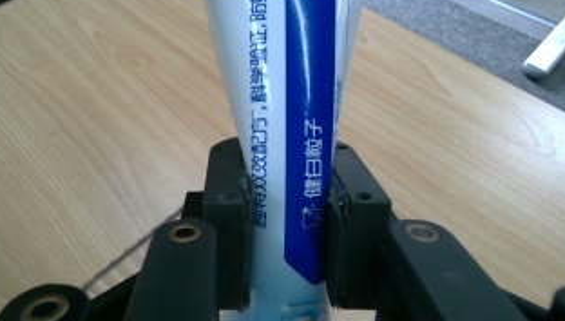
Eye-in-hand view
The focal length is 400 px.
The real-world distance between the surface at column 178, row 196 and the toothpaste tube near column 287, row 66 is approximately 21 centimeters.
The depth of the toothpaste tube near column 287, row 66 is 8 centimeters.
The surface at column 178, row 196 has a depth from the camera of 26 centimeters.
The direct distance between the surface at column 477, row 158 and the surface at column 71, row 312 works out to 30 centimeters.
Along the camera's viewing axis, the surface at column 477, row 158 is 30 centimeters out.
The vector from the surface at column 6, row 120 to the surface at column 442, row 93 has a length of 35 centimeters.
